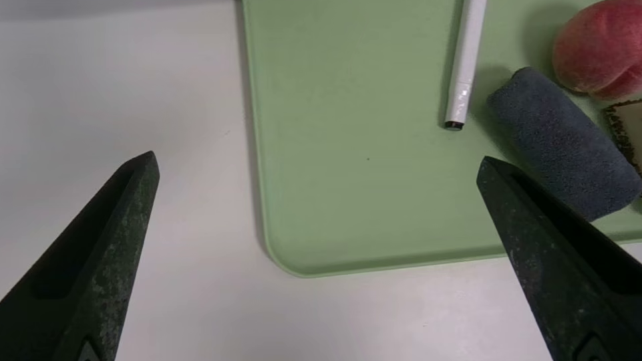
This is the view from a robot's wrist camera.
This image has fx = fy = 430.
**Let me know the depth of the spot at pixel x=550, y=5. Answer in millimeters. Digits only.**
378

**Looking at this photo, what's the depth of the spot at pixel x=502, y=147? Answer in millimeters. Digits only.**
366

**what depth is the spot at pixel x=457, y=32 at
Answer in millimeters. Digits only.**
367

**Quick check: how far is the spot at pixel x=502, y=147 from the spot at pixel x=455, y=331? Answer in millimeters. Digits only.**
154

